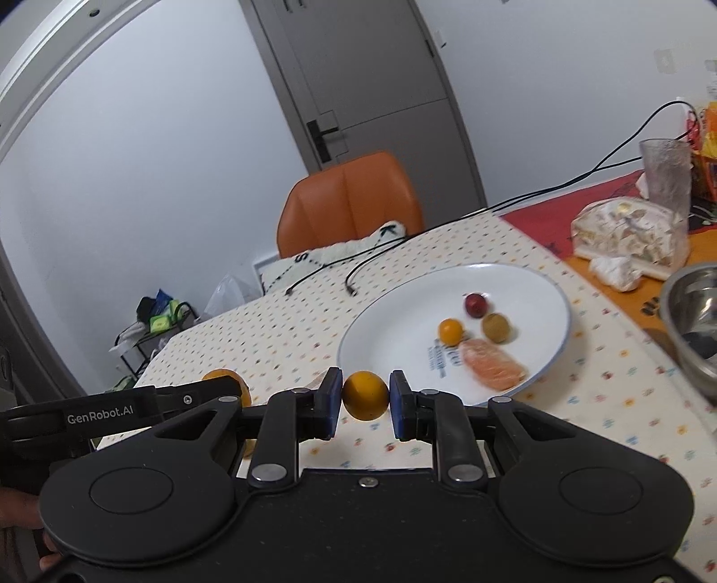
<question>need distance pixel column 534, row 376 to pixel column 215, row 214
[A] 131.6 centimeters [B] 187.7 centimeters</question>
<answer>[B]</answer>
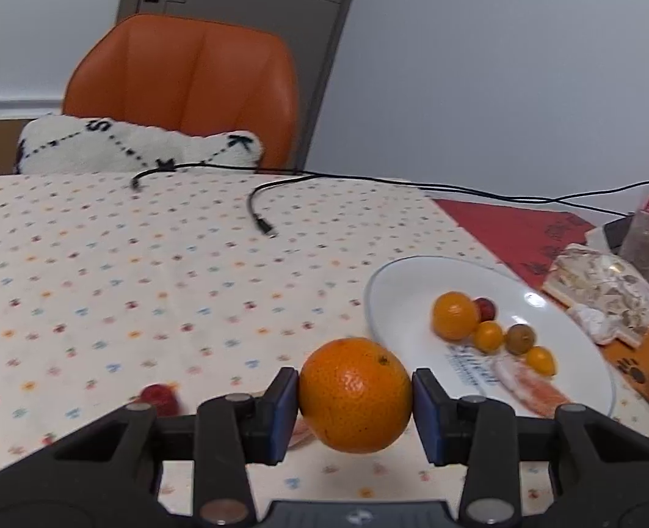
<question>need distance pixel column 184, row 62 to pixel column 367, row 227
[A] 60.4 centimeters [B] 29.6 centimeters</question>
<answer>[A]</answer>
